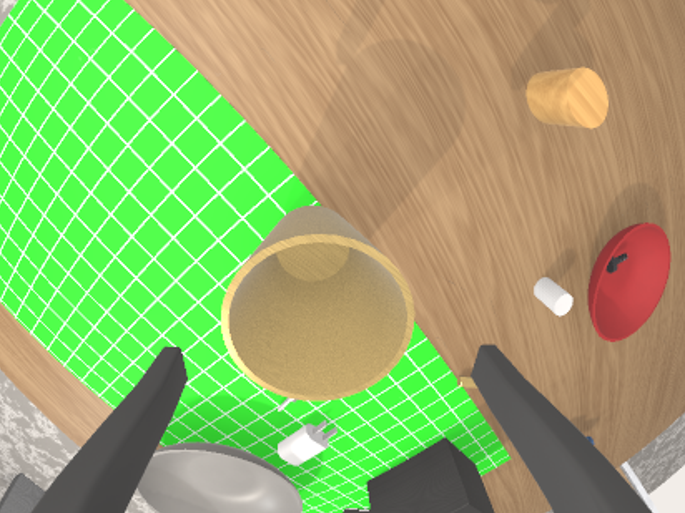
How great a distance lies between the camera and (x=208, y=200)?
20.8 cm

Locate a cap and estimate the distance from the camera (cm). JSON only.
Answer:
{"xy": [552, 296], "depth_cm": 23.2}

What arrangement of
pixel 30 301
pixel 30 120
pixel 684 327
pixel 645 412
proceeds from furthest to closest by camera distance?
pixel 645 412 → pixel 684 327 → pixel 30 301 → pixel 30 120

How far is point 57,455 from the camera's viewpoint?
124.5 cm

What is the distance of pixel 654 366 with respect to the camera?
1.049 feet

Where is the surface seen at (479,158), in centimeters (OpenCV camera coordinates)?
(9.0, -6.5, 21.7)

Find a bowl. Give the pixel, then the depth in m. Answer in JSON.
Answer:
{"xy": [220, 490], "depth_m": 0.304}

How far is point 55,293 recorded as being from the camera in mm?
214

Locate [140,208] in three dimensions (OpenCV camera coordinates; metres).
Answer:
(-0.130, -0.035, 0.204)

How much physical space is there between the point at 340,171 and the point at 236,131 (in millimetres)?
66

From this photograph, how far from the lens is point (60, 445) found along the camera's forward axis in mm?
1217

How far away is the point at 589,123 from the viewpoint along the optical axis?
0.170 m

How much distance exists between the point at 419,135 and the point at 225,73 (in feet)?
0.400

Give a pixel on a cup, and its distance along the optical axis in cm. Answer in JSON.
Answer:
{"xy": [316, 309], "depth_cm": 20.1}

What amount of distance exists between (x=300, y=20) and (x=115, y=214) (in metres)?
0.171

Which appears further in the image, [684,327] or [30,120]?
[684,327]

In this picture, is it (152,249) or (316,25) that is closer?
(316,25)

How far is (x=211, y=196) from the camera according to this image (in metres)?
0.207

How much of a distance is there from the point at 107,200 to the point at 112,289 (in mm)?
68

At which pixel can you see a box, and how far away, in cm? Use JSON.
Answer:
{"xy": [429, 502], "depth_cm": 25.5}

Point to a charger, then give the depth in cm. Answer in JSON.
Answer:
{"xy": [305, 444], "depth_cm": 26.3}

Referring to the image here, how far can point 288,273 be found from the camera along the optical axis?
226 millimetres

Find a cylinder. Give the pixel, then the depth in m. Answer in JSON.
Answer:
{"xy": [567, 98], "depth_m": 0.164}
